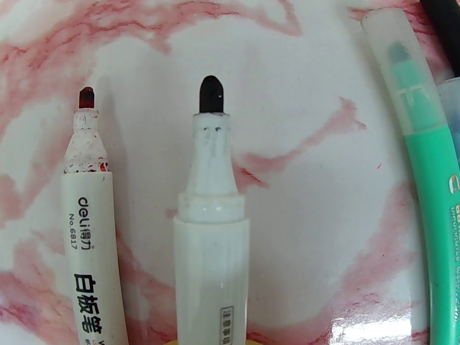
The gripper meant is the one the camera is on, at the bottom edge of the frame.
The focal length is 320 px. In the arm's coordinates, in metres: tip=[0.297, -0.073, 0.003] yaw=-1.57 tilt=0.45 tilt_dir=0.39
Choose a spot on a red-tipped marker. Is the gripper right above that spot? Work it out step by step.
Red-tipped marker: at (87, 95)
Where the gripper would land: (195, 340)
Error right in the image ~ -0.031 m
Error up in the image ~ 0.075 m
Image right, in the arm's axes = (cos(yaw), sin(yaw)) = (cos(-1.57), sin(-1.57)) = (0.001, -1.000)
Image up, in the arm's axes = (-sin(yaw), cos(yaw)) = (1.000, 0.001)
Move = error right * image right + error up * image up = -0.031 * (0.001, -1.000) + 0.075 * (1.000, 0.001) = (0.075, 0.031) m
New position = tip + move = (0.297, -0.073) + (0.075, 0.031) = (0.372, -0.042) m
Distance to move = sqrt(0.075**2 + 0.031**2) = 0.081 m
Lined up (within 0.02 m)? 0.081 >= 0.02, so no
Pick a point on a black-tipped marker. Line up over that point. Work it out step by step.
Black-tipped marker: at (211, 88)
Where the gripper would land: (195, 340)
Error right in the image ~ 0.008 m
Error up in the image ~ 0.068 m
Image right, in the arm's axes = (cos(yaw), sin(yaw)) = (cos(-1.57), sin(-1.57)) = (0.001, -1.000)
Image up, in the arm's axes = (-sin(yaw), cos(yaw)) = (1.000, 0.001)
Move = error right * image right + error up * image up = 0.008 * (0.001, -1.000) + 0.068 * (1.000, 0.001) = (0.068, -0.008) m
New position = tip + move = (0.297, -0.073) + (0.068, -0.008) = (0.365, -0.081) m
Distance to move = sqrt(0.068**2 + (-0.008)**2) = 0.068 m
Lined up to begin with (within 0.02 m)? 0.068 >= 0.02, so no
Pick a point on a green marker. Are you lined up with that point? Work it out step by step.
Green marker: at (392, 39)
Where the gripper would land: (195, 340)
Error right in the image ~ 0.056 m
Error up in the image ~ 0.090 m
Image right, in the arm's axes = (cos(yaw), sin(yaw)) = (cos(-1.57), sin(-1.57)) = (0.001, -1.000)
Image up, in the arm's axes = (-sin(yaw), cos(yaw)) = (1.000, 0.001)
Move = error right * image right + error up * image up = 0.056 * (0.001, -1.000) + 0.090 * (1.000, 0.001) = (0.090, -0.056) m
New position = tip + move = (0.297, -0.073) + (0.090, -0.056) = (0.387, -0.129) m
Distance to move = sqrt(0.090**2 + (-0.056)**2) = 0.106 m
Lined up (within 0.02 m)? 0.106 >= 0.02, so no
